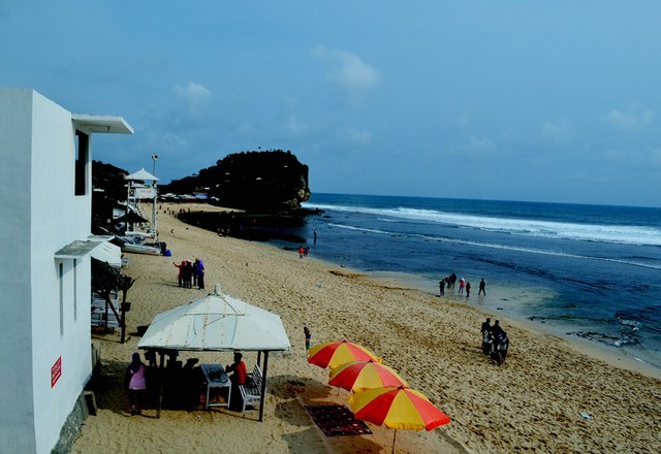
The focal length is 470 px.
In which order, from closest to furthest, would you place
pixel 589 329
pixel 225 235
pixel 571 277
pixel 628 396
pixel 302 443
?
1. pixel 302 443
2. pixel 628 396
3. pixel 589 329
4. pixel 571 277
5. pixel 225 235

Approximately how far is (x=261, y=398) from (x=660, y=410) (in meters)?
11.8

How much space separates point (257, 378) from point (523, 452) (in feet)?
19.1

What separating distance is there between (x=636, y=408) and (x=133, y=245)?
22.9 m

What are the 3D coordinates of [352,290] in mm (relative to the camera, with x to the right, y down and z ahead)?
(1207, 3453, 25781)

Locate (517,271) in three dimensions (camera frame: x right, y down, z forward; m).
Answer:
(15.23, 3.65, 38.53)

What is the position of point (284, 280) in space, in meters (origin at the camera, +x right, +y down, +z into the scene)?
(-2.50, 2.90, 25.83)

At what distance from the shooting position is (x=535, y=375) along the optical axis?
1522 cm

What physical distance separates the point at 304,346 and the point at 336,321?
4089mm

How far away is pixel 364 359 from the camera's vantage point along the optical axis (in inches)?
412

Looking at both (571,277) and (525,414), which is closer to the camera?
(525,414)

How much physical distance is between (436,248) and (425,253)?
5.18 metres

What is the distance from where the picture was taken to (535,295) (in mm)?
29922

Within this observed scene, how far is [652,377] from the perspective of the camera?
16578 mm

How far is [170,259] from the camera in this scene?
2506cm

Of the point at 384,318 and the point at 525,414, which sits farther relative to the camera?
the point at 384,318

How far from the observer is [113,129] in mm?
9164

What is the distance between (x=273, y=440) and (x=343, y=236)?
51592mm

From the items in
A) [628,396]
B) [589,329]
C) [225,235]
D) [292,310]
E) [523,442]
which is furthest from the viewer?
[225,235]

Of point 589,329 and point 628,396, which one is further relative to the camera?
point 589,329

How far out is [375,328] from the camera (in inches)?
713

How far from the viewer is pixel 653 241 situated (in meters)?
72.4

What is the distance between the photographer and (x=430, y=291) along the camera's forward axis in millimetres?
29250
